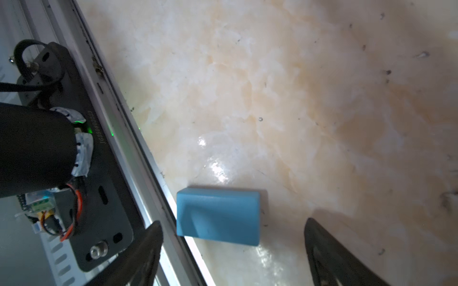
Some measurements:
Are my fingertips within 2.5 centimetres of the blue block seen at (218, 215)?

Yes.

